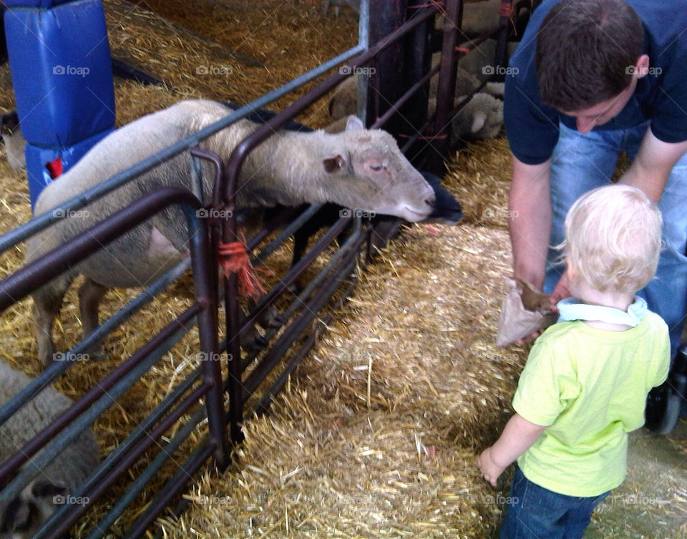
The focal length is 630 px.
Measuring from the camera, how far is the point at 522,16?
7789mm

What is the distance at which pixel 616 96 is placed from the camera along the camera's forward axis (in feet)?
5.94

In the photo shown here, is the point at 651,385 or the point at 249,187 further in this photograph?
the point at 249,187

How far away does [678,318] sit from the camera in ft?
9.41

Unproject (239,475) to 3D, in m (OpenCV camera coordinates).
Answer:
(-0.40, 0.80, 2.44)

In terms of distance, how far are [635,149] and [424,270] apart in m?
1.45

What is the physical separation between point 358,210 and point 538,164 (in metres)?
1.23

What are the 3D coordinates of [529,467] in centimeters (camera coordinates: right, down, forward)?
(59, 63, 201)

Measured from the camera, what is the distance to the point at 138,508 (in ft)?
8.00

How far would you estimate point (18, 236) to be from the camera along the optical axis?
4.66 ft

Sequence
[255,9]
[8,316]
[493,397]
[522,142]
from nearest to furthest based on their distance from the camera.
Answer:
[522,142], [493,397], [8,316], [255,9]

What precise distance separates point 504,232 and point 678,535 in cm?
218

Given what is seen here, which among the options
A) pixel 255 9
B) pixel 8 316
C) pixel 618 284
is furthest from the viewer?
pixel 255 9

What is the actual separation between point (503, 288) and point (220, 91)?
154 inches

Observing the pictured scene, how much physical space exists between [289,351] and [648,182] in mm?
1837

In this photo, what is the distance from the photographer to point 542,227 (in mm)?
2525

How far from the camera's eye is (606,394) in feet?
5.81

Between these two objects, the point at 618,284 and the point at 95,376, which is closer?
the point at 618,284

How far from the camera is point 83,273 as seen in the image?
2.97m

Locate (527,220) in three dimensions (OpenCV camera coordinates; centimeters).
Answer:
(73, -20, 250)

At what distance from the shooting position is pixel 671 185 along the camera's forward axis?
2.63 metres

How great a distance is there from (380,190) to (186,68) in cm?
403

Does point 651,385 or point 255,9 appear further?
point 255,9
